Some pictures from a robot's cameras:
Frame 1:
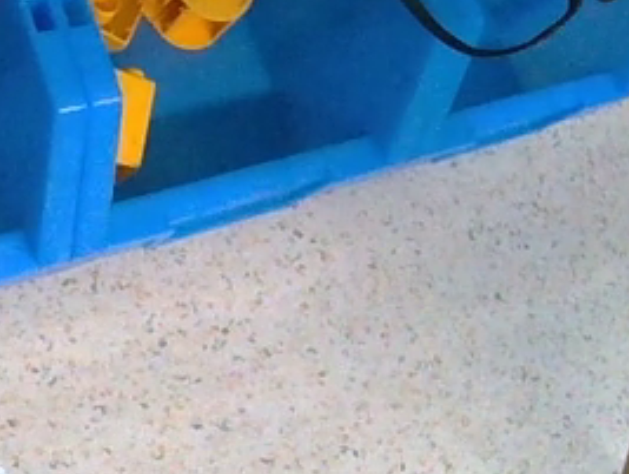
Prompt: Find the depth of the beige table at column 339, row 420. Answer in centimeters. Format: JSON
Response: {"answer_cm": 41.1}

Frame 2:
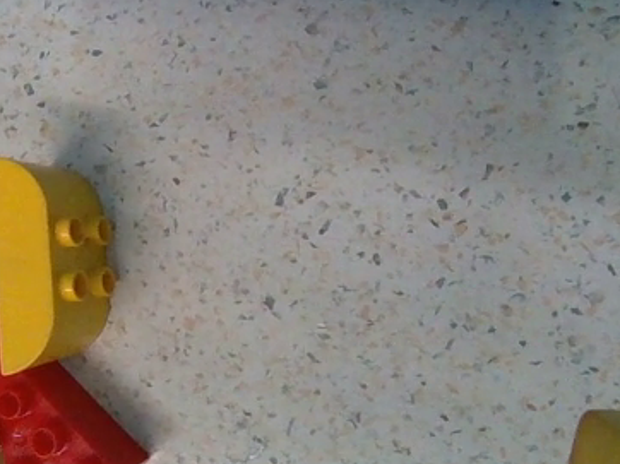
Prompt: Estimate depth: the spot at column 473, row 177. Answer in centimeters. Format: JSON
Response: {"answer_cm": 19.2}

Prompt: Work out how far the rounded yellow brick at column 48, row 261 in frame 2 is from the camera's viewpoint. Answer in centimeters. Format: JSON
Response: {"answer_cm": 18.6}

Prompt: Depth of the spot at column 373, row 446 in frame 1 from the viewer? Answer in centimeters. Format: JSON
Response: {"answer_cm": 41.7}

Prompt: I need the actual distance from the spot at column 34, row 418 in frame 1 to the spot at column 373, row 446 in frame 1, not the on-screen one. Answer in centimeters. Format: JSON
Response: {"answer_cm": 15.0}

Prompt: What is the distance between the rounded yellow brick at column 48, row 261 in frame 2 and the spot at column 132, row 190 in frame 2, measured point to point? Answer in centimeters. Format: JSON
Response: {"answer_cm": 3.9}

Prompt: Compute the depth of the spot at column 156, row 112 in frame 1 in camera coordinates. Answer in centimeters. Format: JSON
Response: {"answer_cm": 39.5}

